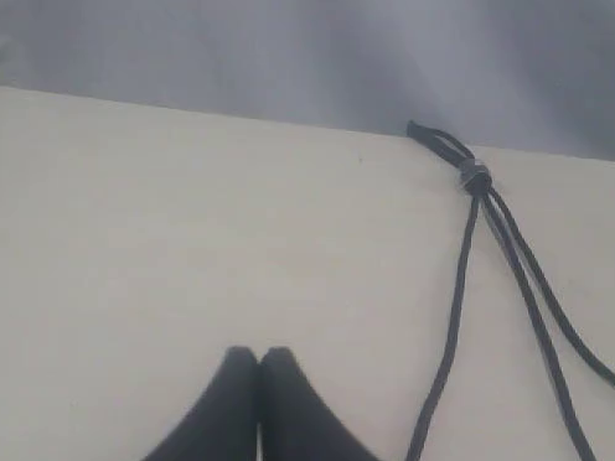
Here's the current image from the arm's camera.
**What's the range from the camera to the knot? Round it.**
24 in.

**How wide is the knot, so I know how far to open the claw? Round it.**
1 in.

